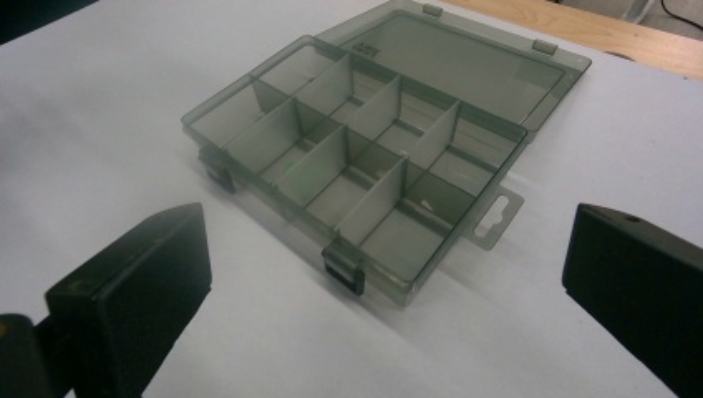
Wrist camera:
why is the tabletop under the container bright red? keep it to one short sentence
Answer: it isn't red, the surface under the container is white or pale grey.
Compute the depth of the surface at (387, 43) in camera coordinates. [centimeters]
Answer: Approximately 34 centimeters
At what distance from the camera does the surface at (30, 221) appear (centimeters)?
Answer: Approximately 26 centimeters
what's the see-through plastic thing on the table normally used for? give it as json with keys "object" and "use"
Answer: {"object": "compartment organizer box", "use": "storing and sorting small items"}
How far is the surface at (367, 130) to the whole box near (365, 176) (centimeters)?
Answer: Approximately 3 centimeters
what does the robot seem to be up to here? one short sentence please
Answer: it seems to be positioning its gripper over a plastic container on the table, maybe to handle it or put something in it.
